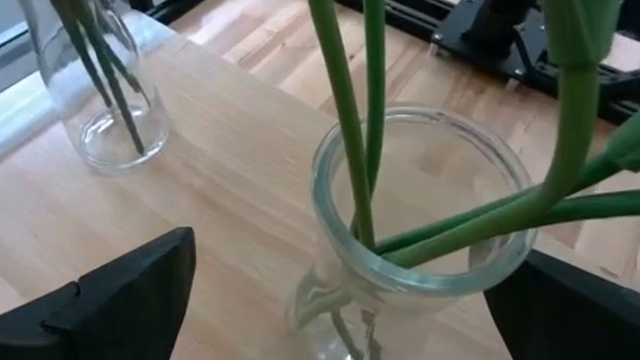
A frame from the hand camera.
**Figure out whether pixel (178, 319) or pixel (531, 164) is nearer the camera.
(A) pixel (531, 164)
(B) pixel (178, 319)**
(B)

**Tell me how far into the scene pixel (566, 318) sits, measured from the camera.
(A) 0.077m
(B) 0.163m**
(A)

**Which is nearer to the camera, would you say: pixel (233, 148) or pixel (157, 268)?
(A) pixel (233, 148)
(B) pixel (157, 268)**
(B)

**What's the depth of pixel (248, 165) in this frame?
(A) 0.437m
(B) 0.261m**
(B)

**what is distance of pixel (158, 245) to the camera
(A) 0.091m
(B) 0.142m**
(A)

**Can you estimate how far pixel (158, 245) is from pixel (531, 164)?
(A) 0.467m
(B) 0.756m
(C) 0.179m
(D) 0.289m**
(A)

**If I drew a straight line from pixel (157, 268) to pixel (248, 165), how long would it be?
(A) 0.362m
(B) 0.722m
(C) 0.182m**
(C)

